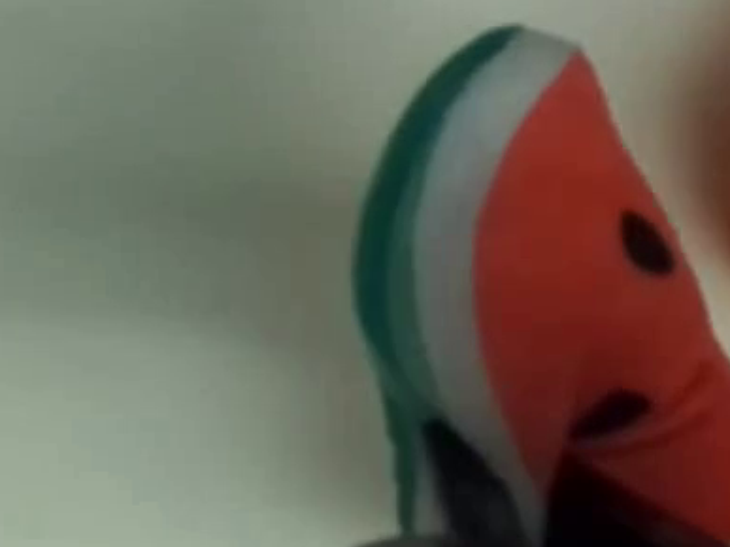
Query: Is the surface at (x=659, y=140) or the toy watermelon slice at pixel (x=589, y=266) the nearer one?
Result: The toy watermelon slice at pixel (x=589, y=266).
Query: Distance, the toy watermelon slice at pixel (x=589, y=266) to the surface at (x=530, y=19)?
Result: About 75 millimeters.
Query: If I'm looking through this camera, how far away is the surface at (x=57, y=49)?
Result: About 208 millimeters.
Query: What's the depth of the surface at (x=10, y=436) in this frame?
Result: About 218 millimeters.
